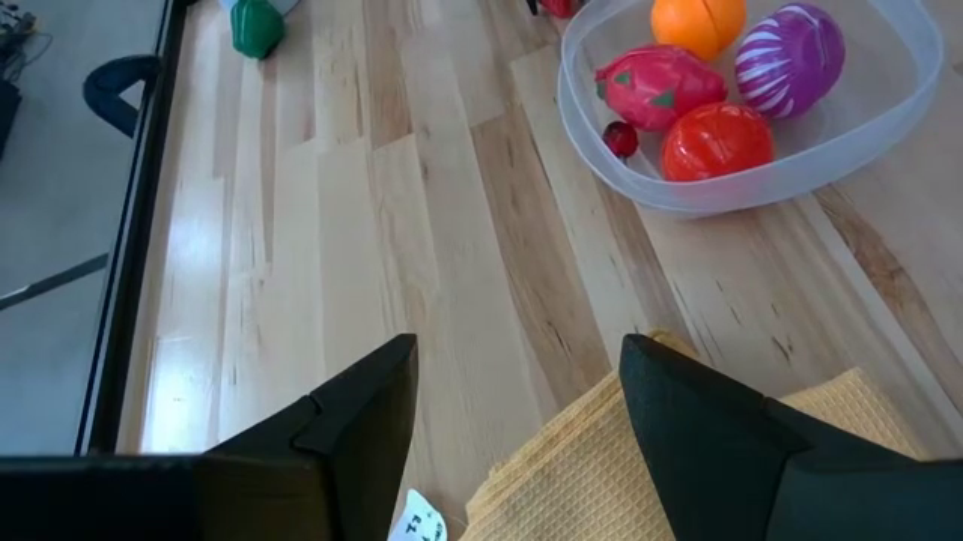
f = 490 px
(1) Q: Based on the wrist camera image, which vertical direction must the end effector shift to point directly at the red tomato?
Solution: up
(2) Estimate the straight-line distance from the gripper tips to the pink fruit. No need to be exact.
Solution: about 0.23 meters
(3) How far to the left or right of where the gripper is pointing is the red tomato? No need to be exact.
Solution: 0.11 meters to the right
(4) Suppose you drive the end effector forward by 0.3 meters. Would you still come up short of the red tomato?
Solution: nope
